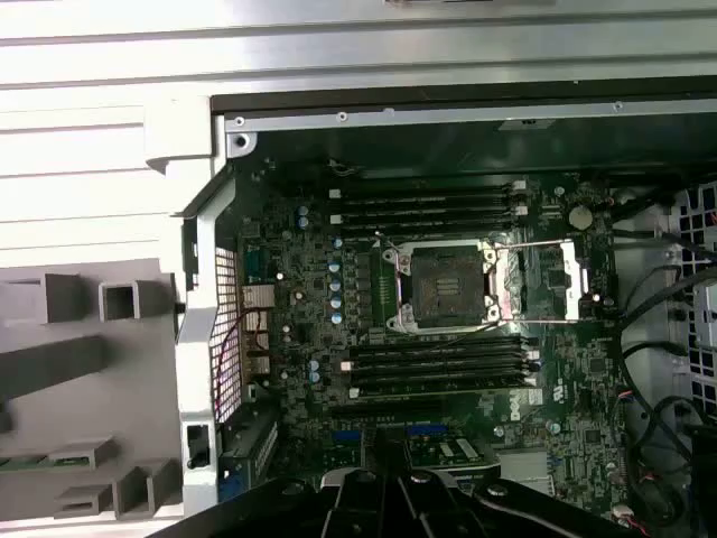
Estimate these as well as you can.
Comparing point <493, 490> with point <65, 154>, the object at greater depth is point <65, 154>.
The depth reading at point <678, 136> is 10.6 in.
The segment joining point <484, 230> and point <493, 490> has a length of 11.2 in.
